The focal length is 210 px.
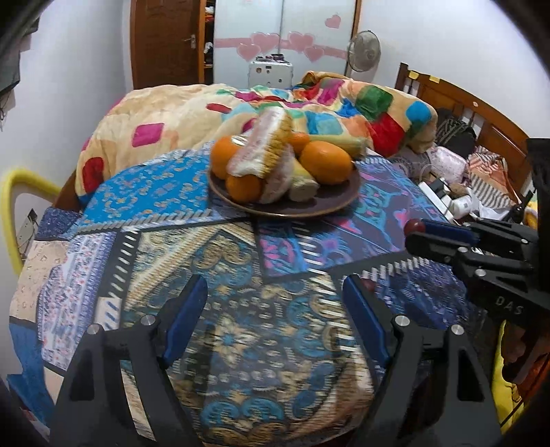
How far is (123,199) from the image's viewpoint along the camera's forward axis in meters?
0.233

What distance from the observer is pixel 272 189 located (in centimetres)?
20.1

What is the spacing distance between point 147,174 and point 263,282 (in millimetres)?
238

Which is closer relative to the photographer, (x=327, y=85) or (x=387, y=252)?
(x=387, y=252)

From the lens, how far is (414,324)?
0.065 meters

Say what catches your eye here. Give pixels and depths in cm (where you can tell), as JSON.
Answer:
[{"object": "red fruit", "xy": [414, 226], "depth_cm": 14.0}, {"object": "patchwork cloth", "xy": [241, 275], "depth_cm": 16.8}, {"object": "colourful blanket", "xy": [344, 103], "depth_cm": 72.4}, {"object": "brown plate", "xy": [309, 206]}, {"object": "yellow padded bar", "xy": [7, 213]}]

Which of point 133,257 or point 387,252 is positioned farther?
point 387,252

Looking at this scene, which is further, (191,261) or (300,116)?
(300,116)

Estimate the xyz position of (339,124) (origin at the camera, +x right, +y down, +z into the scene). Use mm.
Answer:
(197, -301, 582)

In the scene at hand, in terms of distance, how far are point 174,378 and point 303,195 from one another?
203mm

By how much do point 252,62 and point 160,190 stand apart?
5.405 feet

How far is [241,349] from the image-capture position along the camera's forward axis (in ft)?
0.403

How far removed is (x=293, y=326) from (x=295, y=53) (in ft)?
7.274

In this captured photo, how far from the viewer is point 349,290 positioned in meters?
0.104

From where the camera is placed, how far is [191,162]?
29.3 cm

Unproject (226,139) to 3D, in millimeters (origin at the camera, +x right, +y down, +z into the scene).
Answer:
(-55, -90, 216)

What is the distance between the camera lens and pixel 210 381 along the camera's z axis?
0.336 feet

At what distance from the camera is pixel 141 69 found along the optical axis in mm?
1606
